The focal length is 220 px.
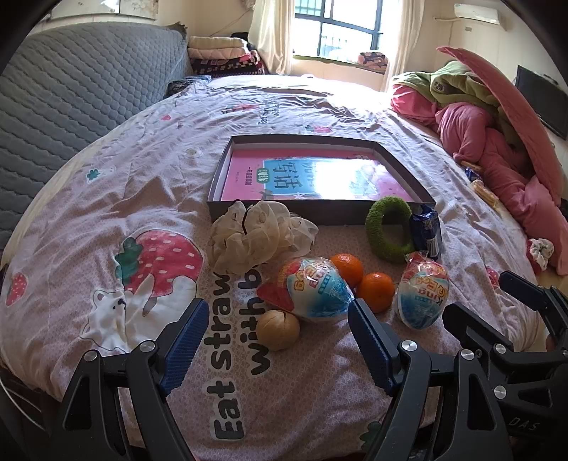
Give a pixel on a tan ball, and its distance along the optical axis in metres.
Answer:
[279, 330], 0.147 metres

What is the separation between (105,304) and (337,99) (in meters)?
0.964

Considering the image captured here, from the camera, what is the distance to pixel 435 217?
21.4cm

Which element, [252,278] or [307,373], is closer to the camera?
[307,373]

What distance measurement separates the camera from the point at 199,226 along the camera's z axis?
0.798 ft

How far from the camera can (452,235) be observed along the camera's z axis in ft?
0.848

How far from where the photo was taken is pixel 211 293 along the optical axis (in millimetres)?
189

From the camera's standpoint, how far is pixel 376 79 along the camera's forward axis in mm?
2141

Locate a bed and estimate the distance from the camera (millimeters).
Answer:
(107, 199), 273 millimeters

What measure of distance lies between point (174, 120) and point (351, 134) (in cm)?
49.7

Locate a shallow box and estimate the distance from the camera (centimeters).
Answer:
[332,212], 24.6 centimeters

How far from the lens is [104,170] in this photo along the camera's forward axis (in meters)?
0.333

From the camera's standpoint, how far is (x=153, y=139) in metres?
0.425

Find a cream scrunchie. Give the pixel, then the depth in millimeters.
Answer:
[256,236], 173 millimeters

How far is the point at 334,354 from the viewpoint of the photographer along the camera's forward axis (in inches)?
6.13

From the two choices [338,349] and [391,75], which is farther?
[391,75]

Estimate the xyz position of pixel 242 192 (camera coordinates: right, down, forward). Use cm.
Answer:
(-5.2, -6.9, 29.2)

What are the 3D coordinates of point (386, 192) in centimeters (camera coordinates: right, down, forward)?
(16.4, -8.0, 30.8)

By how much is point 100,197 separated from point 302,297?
1.180 ft

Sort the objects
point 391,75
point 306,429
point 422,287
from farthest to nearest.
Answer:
point 391,75 → point 422,287 → point 306,429

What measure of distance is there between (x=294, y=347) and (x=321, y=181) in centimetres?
24.0
